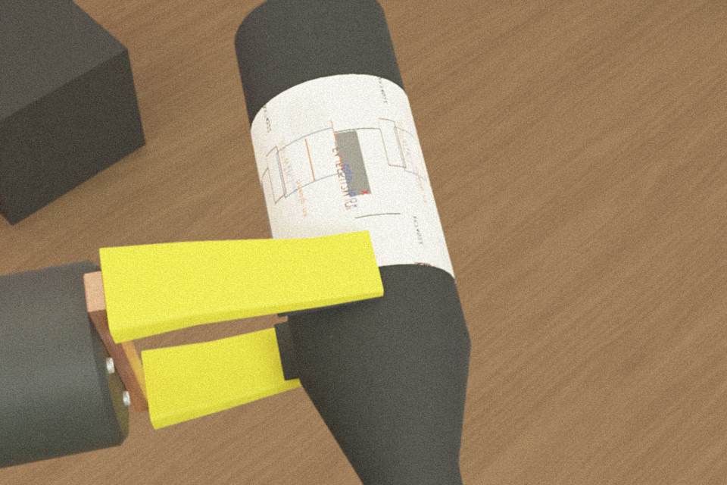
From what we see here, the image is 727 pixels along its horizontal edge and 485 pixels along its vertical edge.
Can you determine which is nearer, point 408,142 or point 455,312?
point 455,312

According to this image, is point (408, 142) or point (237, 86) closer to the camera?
point (408, 142)

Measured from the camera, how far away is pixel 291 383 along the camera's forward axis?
17.18 inches

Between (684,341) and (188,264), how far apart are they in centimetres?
155.1

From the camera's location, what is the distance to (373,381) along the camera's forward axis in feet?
1.23

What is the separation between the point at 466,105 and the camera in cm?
210.8

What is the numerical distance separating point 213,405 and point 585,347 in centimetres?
142.2

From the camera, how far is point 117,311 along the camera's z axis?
1.161 ft

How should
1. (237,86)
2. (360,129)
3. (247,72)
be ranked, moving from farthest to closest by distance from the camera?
(237,86), (247,72), (360,129)

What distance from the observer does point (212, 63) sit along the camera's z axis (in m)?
2.16

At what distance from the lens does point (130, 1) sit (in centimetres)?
226.1

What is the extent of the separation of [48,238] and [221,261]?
1.61 metres

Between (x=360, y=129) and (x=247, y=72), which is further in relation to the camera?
(x=247, y=72)

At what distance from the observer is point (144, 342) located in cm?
179.1

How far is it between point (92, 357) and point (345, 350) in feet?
0.26

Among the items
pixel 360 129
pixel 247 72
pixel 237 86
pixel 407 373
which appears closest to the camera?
pixel 407 373

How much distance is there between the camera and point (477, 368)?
177.4 cm

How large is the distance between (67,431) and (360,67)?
0.526ft

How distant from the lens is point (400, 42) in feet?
7.23

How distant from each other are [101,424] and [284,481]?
4.286 ft

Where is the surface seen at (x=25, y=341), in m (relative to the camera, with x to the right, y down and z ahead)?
(-0.106, 0.031, 0.370)

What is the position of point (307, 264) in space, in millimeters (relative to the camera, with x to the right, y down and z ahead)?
(-18, 7, 376)

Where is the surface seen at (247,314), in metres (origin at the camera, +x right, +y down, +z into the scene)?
(-0.036, 0.022, 0.367)
